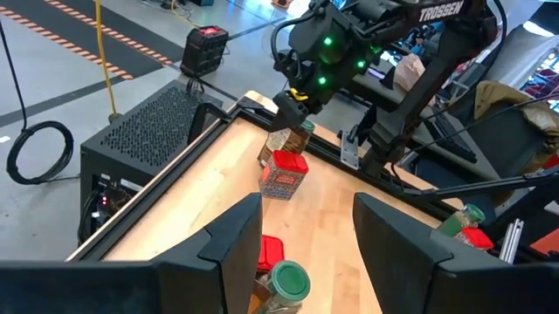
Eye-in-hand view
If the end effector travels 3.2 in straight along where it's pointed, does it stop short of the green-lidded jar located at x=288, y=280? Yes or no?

yes

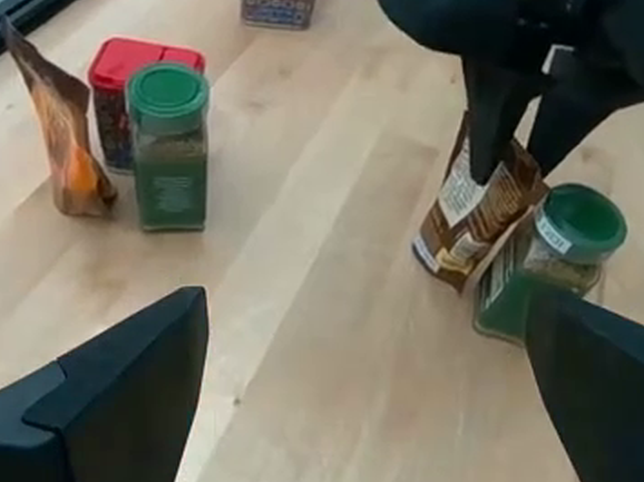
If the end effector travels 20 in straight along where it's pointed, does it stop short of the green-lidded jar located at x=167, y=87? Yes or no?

no

